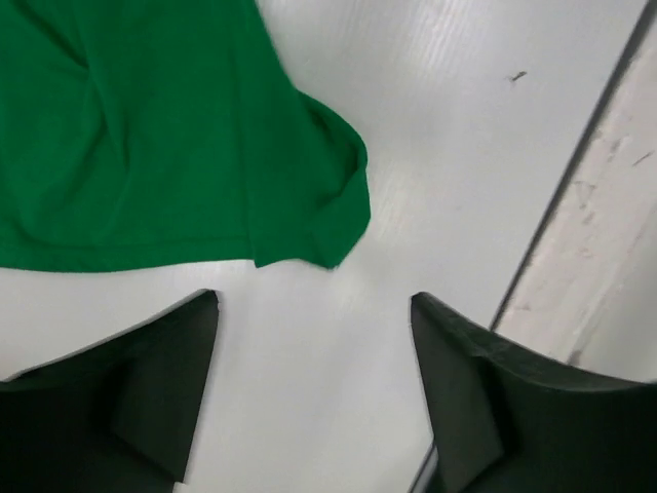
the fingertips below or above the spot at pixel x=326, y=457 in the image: Above.
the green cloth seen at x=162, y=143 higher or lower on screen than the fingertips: Higher.
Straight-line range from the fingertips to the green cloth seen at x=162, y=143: 20 cm.
